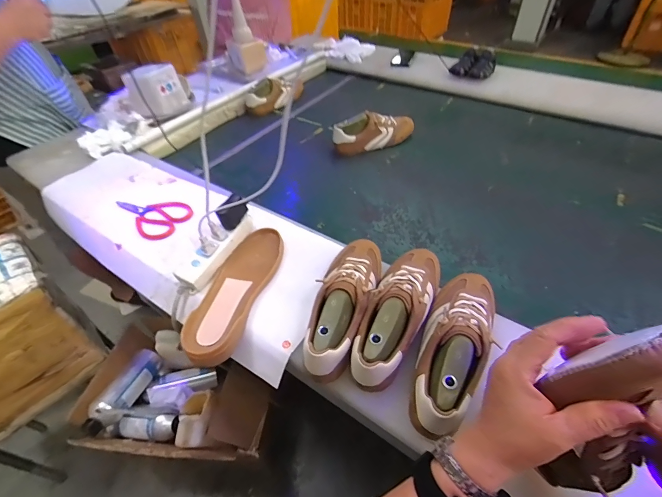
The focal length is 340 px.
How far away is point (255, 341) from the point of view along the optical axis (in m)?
0.531

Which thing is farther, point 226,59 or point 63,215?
point 226,59

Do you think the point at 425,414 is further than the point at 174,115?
No

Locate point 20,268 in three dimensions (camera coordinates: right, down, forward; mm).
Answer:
(-717, 45, 790)

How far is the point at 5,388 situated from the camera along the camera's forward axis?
829mm

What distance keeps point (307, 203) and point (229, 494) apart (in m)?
0.933

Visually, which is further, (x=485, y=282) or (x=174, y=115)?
(x=174, y=115)

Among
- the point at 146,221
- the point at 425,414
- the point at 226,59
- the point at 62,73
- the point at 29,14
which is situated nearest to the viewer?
the point at 425,414

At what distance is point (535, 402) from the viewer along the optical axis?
10.19 inches

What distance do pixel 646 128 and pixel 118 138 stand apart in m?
1.620

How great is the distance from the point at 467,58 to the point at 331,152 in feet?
2.417

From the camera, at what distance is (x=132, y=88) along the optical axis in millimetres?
973

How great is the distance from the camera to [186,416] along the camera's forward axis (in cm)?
90.9

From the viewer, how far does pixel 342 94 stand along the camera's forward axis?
4.327 feet

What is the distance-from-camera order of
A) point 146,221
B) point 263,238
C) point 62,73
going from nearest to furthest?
1. point 263,238
2. point 146,221
3. point 62,73

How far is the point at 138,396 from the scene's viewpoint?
3.216ft

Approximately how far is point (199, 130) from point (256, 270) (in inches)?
27.01

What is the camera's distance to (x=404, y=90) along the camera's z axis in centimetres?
129.6

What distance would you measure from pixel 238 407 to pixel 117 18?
8.264 ft

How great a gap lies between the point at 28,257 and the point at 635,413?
113.1cm

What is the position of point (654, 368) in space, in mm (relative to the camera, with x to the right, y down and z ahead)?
(209, 77, 216)

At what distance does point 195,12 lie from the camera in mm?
2294

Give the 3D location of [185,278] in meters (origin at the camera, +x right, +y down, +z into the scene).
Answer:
(-0.248, 0.051, 0.579)
